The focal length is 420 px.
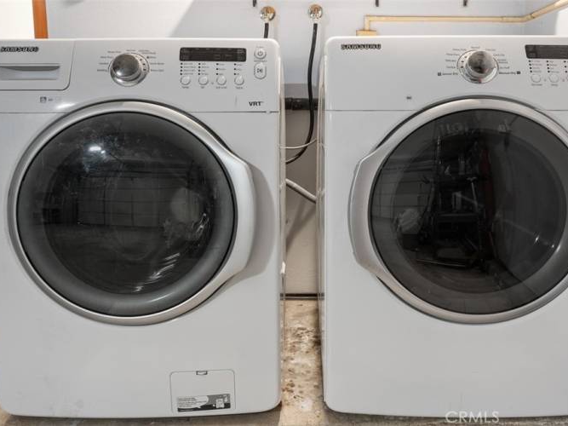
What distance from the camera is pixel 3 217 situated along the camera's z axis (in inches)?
36.4

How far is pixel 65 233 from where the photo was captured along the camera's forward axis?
93 cm

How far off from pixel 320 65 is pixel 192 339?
99cm

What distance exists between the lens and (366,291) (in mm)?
910

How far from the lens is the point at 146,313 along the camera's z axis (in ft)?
3.02

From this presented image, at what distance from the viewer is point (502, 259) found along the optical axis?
2.94 ft

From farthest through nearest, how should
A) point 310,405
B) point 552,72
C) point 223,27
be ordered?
point 223,27 → point 310,405 → point 552,72

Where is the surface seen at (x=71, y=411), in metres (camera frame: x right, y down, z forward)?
(-0.48, 0.45, 0.97)

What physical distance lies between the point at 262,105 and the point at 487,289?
0.64 meters

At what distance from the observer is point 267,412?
100 cm

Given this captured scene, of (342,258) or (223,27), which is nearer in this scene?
(342,258)

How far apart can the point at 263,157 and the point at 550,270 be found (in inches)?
26.6

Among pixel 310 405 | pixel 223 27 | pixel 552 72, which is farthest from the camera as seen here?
pixel 223 27

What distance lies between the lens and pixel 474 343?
906mm

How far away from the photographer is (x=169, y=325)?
3.06ft

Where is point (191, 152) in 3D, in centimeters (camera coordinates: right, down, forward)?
(-20, -13, 89)

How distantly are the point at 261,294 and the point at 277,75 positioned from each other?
48cm

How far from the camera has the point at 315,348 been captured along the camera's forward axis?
1285 millimetres

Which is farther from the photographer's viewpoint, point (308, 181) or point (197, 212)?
point (308, 181)

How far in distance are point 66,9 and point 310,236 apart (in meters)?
1.30

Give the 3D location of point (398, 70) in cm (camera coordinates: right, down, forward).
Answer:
(24, -30, 88)

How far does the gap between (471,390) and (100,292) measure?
854 millimetres
